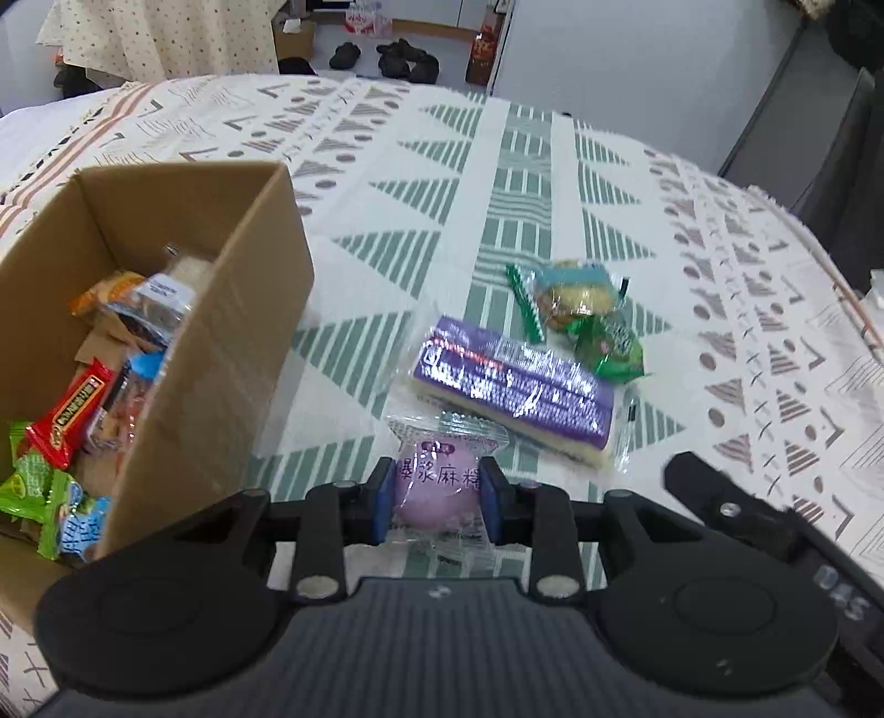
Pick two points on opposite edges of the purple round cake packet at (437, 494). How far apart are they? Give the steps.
True span ≈ 3.1 cm
Edges: (436, 440), (438, 530)
Apparent span = √((438 - 436)² + (530 - 440)²) = 90 px
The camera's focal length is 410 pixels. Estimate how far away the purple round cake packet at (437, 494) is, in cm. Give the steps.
Depth = focal length · true span / apparent span = 410 · 3.1 / 90 = 14.1 cm
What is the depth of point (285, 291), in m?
0.17
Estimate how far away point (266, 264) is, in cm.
15.0
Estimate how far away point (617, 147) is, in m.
0.41
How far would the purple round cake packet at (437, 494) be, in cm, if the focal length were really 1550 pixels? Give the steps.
Depth = focal length · true span / apparent span = 1550 · 3.1 / 90 = 53.4 cm
